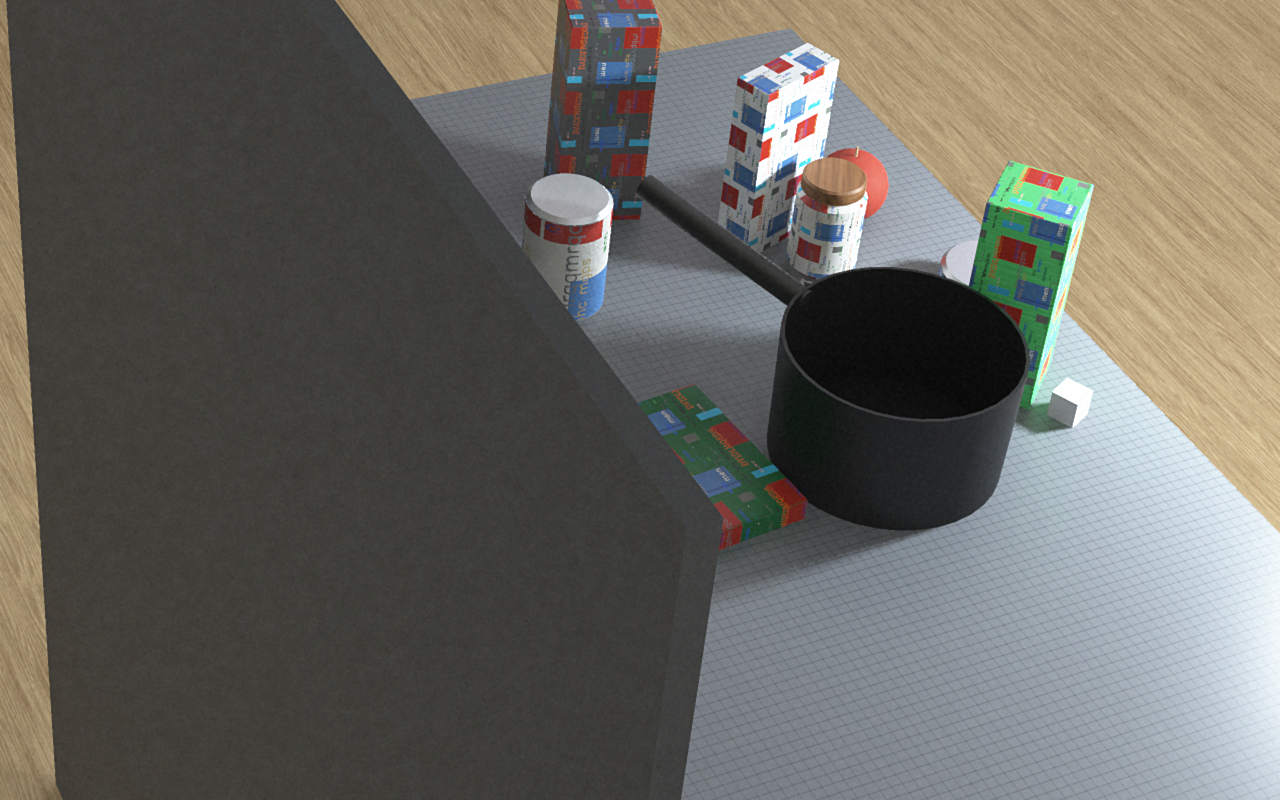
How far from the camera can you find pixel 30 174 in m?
2.36

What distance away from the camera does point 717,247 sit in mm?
2194

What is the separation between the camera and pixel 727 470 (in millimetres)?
2132

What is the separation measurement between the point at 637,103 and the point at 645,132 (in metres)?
0.03

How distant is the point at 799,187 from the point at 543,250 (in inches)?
9.89

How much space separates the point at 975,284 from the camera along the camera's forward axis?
2.21m

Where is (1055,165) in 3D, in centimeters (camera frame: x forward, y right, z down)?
(405.0, 62.9, -35.5)

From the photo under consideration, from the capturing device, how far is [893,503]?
2107 millimetres

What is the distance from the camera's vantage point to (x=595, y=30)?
2288 mm

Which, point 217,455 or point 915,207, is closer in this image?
point 217,455

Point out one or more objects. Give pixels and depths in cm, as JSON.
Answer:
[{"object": "box", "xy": [604, 95], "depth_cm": 233.2}, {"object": "pot", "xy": [883, 368], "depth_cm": 226.5}]

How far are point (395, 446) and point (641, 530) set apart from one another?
34.5 centimetres

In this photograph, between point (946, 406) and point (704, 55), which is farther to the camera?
point (704, 55)

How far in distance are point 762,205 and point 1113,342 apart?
146.2 cm

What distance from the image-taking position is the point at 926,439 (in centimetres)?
206.4

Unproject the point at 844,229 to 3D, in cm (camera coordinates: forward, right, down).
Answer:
(234.0, 17.9, -14.9)

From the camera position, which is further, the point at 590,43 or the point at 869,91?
the point at 869,91

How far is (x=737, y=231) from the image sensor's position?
2379 mm
